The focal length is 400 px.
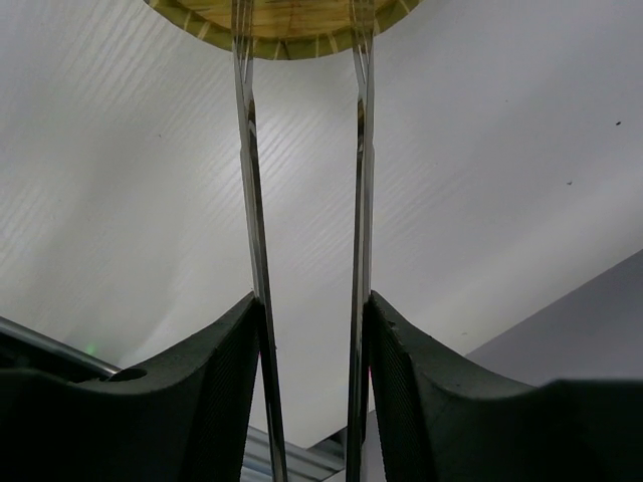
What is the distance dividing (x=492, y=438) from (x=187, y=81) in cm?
21.8

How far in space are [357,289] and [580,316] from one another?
0.654 ft

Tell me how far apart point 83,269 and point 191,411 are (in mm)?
267

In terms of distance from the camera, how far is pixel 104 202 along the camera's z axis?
250 millimetres

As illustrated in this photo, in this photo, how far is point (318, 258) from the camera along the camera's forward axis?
0.941 ft

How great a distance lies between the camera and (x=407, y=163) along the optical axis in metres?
0.246

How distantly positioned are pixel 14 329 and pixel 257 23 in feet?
0.993

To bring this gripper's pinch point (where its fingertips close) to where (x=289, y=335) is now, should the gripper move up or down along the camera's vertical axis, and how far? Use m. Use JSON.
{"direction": "down", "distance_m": 0.057}

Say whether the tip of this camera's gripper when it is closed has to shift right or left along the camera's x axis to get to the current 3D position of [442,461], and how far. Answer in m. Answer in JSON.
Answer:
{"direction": "right", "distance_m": 0.022}

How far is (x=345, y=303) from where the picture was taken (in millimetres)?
315

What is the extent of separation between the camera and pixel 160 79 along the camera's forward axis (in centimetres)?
20.9

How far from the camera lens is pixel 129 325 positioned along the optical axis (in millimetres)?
317

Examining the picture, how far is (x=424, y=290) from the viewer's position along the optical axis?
311mm

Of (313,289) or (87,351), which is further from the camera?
(87,351)

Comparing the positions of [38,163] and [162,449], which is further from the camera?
[38,163]

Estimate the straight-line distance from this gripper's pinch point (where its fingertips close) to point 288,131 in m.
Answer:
0.119

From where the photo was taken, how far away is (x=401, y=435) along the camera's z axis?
0.080 meters

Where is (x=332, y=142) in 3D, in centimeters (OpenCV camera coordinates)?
(0.6, -6.1, 23.5)

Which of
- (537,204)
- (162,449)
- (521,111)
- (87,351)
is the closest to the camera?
(162,449)

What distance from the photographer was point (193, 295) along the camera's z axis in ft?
0.989

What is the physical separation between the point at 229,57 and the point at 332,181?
92 mm

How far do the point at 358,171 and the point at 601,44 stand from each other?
5.80 inches

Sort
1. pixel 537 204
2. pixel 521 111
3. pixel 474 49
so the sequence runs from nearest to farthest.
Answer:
pixel 474 49 < pixel 521 111 < pixel 537 204

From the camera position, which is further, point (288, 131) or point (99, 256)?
point (99, 256)

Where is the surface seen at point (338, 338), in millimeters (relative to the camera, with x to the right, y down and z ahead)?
(14, 81, 340)

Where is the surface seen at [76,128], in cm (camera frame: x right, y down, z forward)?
(-13.9, -6.6, 22.1)

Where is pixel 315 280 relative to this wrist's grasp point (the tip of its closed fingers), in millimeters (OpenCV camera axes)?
(0, 7, 150)
